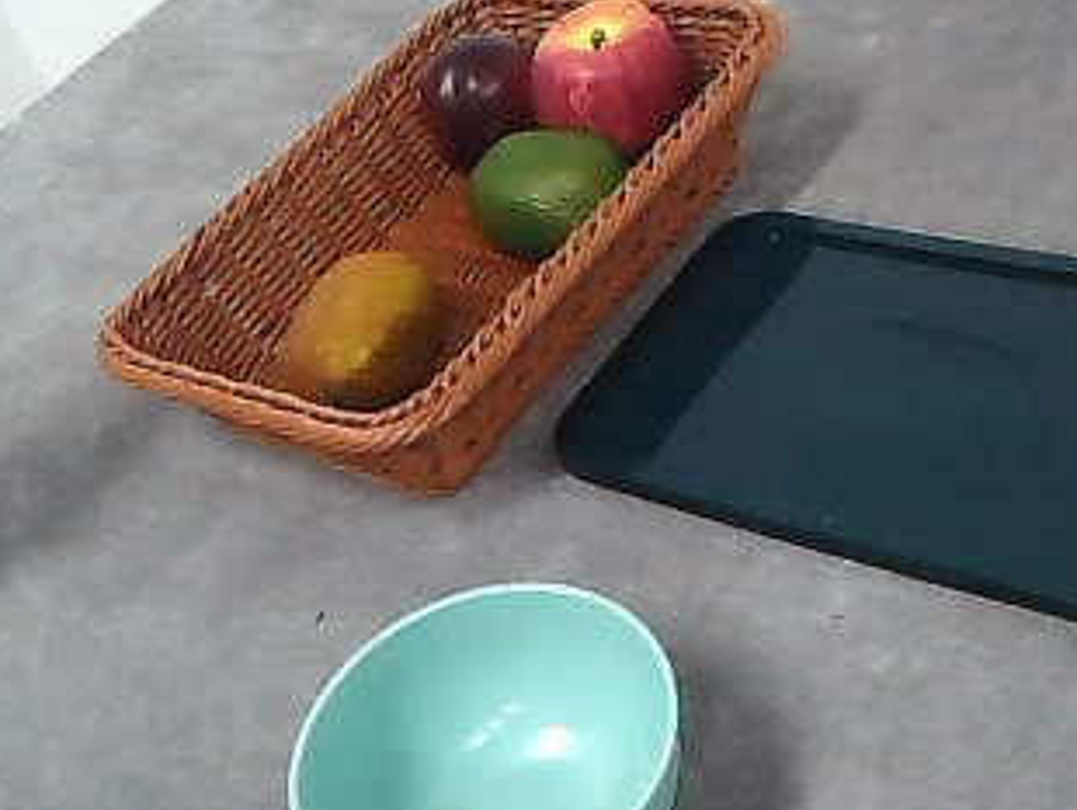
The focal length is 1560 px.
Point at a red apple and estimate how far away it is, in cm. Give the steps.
Pixel: (613, 71)
Opposite edges: (558, 128), (663, 22)
Span in pixels = √((663 − 558)² + (128 − 22)²) = 149 px
Real span ≈ 6.4 cm
Depth = focal length × real span ÷ span in pixels = 1560 × 6.4 ÷ 149 = 67.0 cm
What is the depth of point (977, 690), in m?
0.488
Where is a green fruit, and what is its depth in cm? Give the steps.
Pixel: (533, 189)
Opposite edges: (485, 235), (588, 132)
Span in pixels = √((588 − 485)² + (235 − 132)²) = 146 px
Real span ≈ 6.2 cm
Depth = focal length × real span ÷ span in pixels = 1560 × 6.2 ÷ 146 = 66.2 cm
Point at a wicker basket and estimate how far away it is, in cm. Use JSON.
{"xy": [366, 182], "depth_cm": 73.0}
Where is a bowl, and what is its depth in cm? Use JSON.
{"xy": [488, 749], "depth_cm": 49.8}
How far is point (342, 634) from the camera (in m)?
0.583
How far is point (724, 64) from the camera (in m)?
0.693
